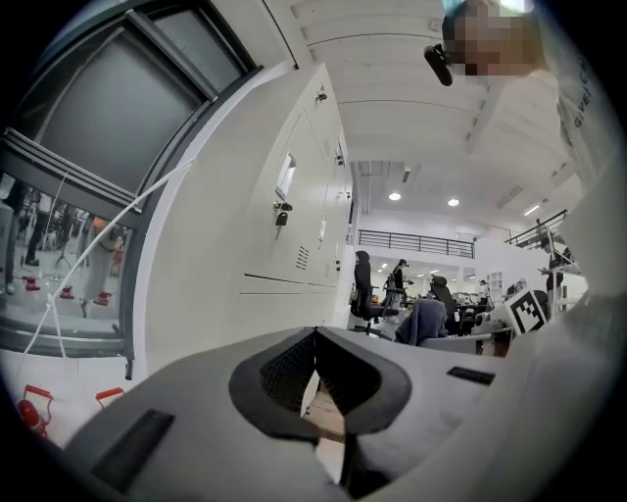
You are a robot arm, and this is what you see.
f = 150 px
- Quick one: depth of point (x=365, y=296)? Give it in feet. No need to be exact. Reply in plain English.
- From the lens, point (x=365, y=296) is about 6 feet away.
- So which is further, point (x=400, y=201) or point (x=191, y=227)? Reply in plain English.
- Between point (x=400, y=201) and point (x=191, y=227), the object deeper in the scene is point (x=400, y=201).
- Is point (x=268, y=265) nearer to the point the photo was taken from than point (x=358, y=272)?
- yes
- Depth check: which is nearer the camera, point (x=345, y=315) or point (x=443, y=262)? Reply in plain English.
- Looking at point (x=345, y=315) and point (x=443, y=262), the camera sits closer to point (x=345, y=315).
